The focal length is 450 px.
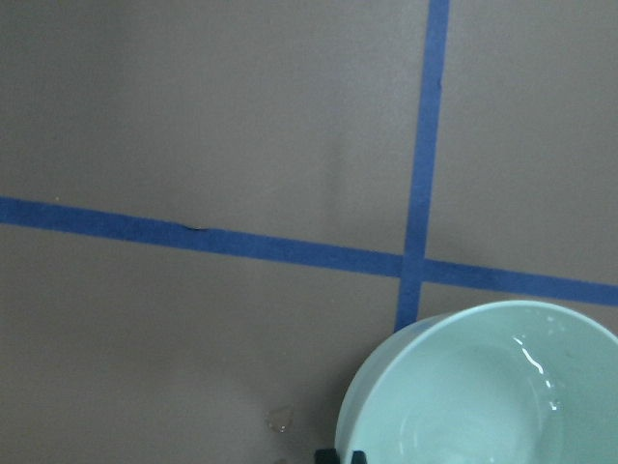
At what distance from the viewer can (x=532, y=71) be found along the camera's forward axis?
209mm

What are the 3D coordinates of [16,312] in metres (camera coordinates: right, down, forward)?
(-0.111, 0.030, 0.170)

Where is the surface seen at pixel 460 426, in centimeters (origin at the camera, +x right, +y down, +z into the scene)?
(6.6, 8.4, 19.5)

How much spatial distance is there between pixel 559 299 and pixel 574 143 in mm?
73

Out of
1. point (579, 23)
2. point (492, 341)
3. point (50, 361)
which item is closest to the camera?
point (50, 361)

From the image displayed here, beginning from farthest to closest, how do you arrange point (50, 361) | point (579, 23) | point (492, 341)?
1. point (579, 23)
2. point (492, 341)
3. point (50, 361)

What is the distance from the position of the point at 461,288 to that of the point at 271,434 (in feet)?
0.334

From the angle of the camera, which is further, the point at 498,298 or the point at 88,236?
the point at 498,298

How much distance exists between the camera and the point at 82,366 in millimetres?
172

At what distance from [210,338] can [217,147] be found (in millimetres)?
78

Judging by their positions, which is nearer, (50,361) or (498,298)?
(50,361)

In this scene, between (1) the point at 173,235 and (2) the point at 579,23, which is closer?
(1) the point at 173,235

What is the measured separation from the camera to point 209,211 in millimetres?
182

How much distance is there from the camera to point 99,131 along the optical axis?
0.177 m

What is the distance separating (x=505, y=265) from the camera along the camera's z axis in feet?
0.663

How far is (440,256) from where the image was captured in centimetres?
19.7

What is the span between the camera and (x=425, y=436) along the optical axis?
0.192 metres

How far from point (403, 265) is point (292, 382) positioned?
6.8 cm

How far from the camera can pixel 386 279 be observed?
0.633ft

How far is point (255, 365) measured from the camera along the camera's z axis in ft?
0.599

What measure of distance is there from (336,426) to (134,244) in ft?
0.365

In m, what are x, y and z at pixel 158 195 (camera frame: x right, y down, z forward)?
(-0.060, -0.015, 0.180)

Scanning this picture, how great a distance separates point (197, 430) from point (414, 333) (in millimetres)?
94
